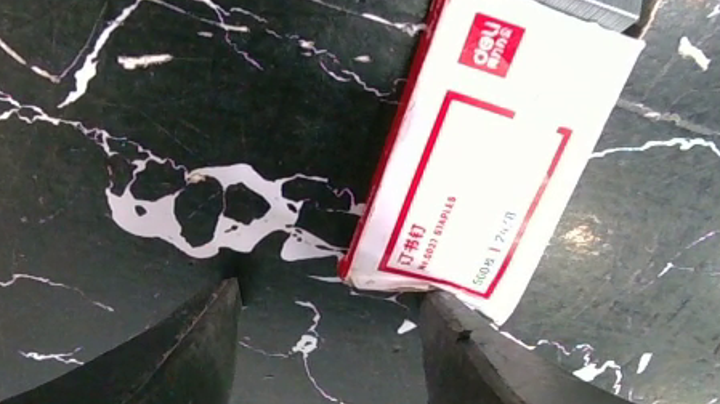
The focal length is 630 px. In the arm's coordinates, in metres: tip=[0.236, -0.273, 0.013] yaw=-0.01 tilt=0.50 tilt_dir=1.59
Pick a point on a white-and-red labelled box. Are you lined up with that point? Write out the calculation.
White-and-red labelled box: at (517, 82)
Where the gripper would land: (328, 291)
Error right in the picture ~ 0.036 m
Error up in the picture ~ 0.052 m
Picture right, in the arm's axes = (cos(yaw), sin(yaw)) = (cos(-0.01), sin(-0.01)) = (1.000, -0.010)
Picture up, in the arm's axes = (-sin(yaw), cos(yaw)) = (0.010, 1.000)
Move = error right * picture right + error up * picture up = 0.036 * (1.000, -0.010) + 0.052 * (0.010, 1.000) = (0.037, 0.052) m
Goal = tip + move = (0.236, -0.273) + (0.037, 0.052) = (0.273, -0.221) m
Length of the move = sqrt(0.037**2 + 0.052**2) = 0.064 m
Lined up (within 0.02 m)? 0.064 >= 0.02, so no
